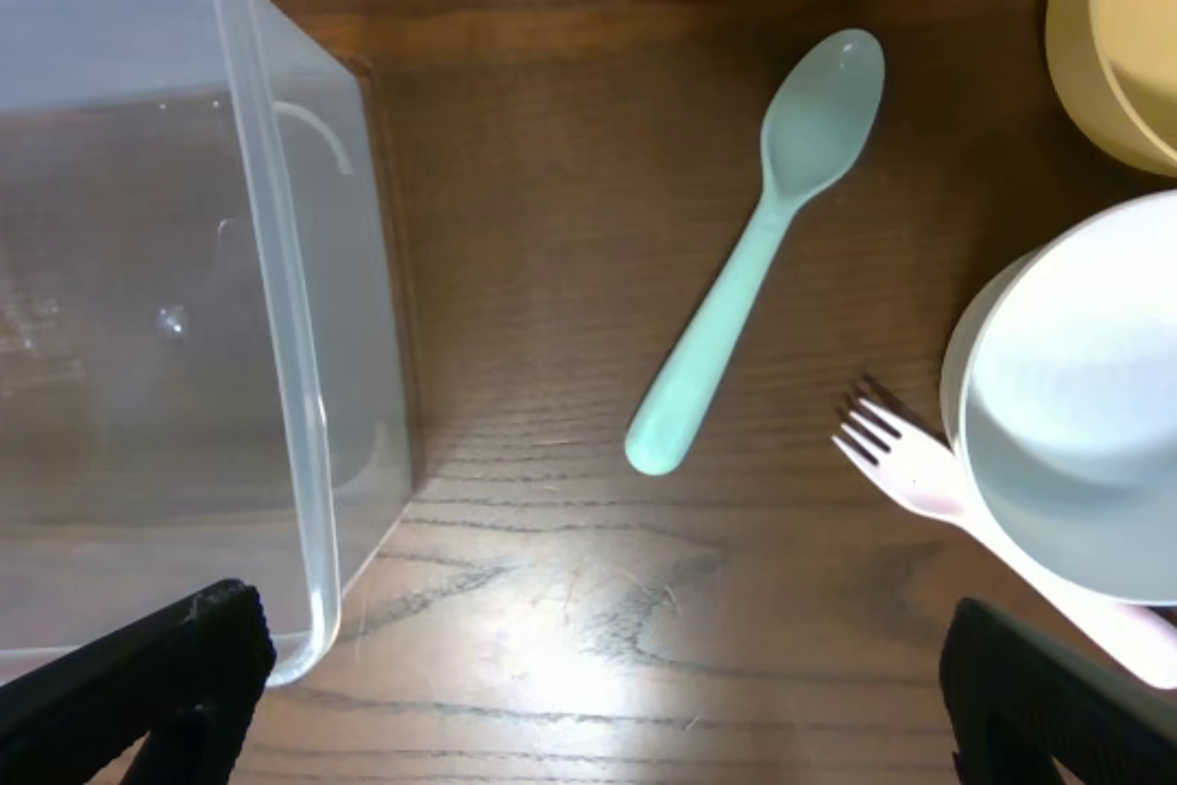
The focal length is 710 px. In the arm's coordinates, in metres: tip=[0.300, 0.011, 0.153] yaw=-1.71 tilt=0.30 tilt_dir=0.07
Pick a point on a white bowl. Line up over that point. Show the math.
White bowl: pixel (1121, 373)
Going straight down, the gripper lands at: (627, 425)
Gap right in the image ≈ 0.170 m
Gap up in the image ≈ 0.021 m
Image right, in the arm's axes = (cos(yaw), sin(yaw)) = (cos(-1.71), sin(-1.71)) = (-0.139, -0.990)
Image up, in the arm's axes = (-sin(yaw), cos(yaw)) = (0.990, -0.139)
Move = gap right × image right + gap up × image up = 0.170 × (-0.139, -0.990) + 0.021 × (0.990, -0.139) = (-0.003, -0.171) m
Goal = tip + move = (0.300, 0.011) + (-0.003, -0.171) = (0.297, -0.160) m
Length of the move = √((-0.003)² + (-0.171)²) = 0.171 m
Already lined up (within 0.02 m)? 0.171 ≥ 0.02, so no
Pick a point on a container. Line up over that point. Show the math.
Container: pixel (158, 426)
Going straight down, the gripper lands at: (627, 425)
Gap right in the image ≈ -0.183 m
Gap up in the image ≈ -0.004 m
Image right, in the arm's axes = (cos(yaw), sin(yaw)) = (cos(-1.71), sin(-1.71)) = (-0.139, -0.990)
Image up, in the arm's axes = (-sin(yaw), cos(yaw)) = (0.990, -0.139)
Move = gap right × image right + gap up × image up = -0.183 × (-0.139, -0.990) + (-0.004) × (0.990, -0.139) = (0.021, 0.182) m
Goal = tip + move = (0.300, 0.011) + (0.021, 0.182) = (0.321, 0.193) m
Length of the move = √(0.021² + 0.182²) = 0.183 m
Already lined up (within 0.02 m)? 0.183 ≥ 0.02, so no
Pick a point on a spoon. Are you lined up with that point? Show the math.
Spoon: pixel (816, 123)
Going straight down, the gripper lands at: (627, 425)
Gap right in the image ≈ 0.060 m
Gap up in the image ≈ 0.102 m
Image right, in the arm's axes = (cos(yaw), sin(yaw)) = (cos(-1.71), sin(-1.71)) = (-0.139, -0.990)
Image up, in the arm's axes = (-sin(yaw), cos(yaw)) = (0.990, -0.139)
Move = gap right × image right + gap up × image up = 0.060 × (-0.139, -0.990) + 0.102 × (0.990, -0.139) = (0.093, -0.074) m
Goal = tip + move = (0.300, 0.011) + (0.093, -0.074) = (0.393, -0.063) m
Length of the move = √(0.093² + (-0.074)²) = 0.119 m
Lined up (within 0.02 m)? 0.119 ≥ 0.02, so no
